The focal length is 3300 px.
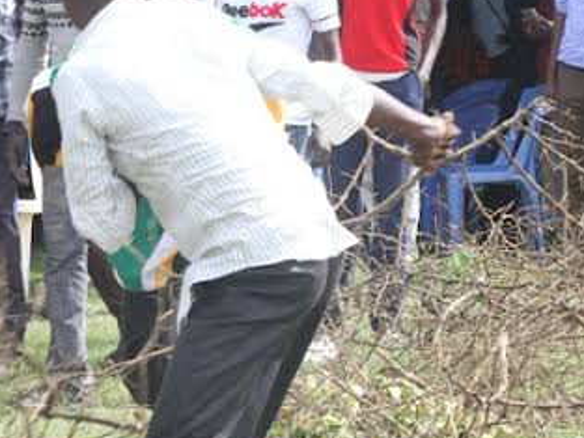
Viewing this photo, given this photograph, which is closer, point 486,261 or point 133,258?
point 133,258

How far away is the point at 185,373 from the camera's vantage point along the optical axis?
22.4ft

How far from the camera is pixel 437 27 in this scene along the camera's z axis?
50.4 feet

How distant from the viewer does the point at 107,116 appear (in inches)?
271

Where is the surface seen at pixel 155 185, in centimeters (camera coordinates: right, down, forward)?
(-29, -7, 699)

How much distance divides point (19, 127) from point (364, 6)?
12.0ft

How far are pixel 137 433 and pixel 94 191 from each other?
1681mm

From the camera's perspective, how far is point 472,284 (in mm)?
10835

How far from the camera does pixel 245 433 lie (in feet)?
23.3

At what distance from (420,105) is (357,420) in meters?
5.86

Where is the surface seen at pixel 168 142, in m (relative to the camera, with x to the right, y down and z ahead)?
(-0.26, -0.16, 6.87)

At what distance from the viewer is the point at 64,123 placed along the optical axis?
699 cm

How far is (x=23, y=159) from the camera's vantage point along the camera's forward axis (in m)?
12.0

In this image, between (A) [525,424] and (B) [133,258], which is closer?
(B) [133,258]

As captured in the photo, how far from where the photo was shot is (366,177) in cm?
1342

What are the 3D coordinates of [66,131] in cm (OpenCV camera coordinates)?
(-48, -19, 699)

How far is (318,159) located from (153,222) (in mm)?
4969

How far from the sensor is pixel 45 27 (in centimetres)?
1178

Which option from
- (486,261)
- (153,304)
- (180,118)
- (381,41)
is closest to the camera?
(180,118)

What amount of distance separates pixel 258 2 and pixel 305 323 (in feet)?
20.5

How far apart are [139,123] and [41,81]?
8.32ft

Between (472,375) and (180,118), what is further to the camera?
(472,375)

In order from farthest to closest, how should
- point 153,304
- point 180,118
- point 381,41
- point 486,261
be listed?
point 381,41
point 486,261
point 153,304
point 180,118
